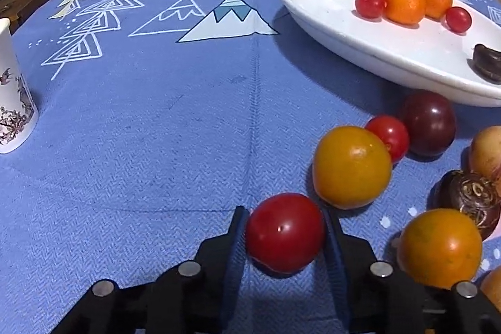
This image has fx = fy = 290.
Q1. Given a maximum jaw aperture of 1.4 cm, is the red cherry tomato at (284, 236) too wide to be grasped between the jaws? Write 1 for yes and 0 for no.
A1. 1

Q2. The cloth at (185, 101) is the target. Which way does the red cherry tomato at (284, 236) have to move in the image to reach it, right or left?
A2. Left.

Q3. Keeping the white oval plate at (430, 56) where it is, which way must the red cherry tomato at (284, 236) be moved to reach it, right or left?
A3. Right.

